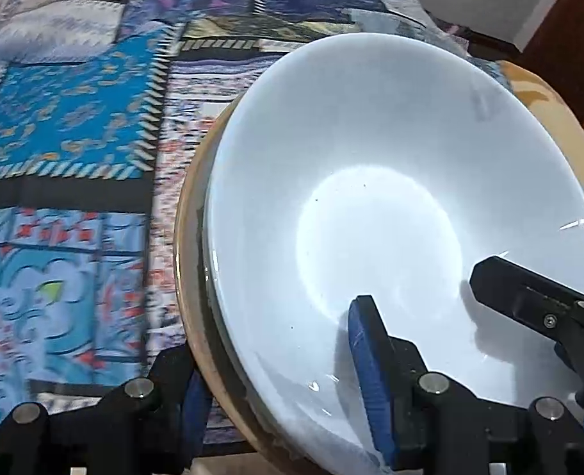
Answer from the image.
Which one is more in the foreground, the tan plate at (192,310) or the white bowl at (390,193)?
Between the tan plate at (192,310) and the white bowl at (390,193), the lens is nearest to the tan plate.

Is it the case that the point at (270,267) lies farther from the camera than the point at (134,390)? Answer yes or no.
yes

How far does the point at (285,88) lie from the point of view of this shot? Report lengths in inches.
The distance from the camera to the point at (285,88) is 4.3 inches.

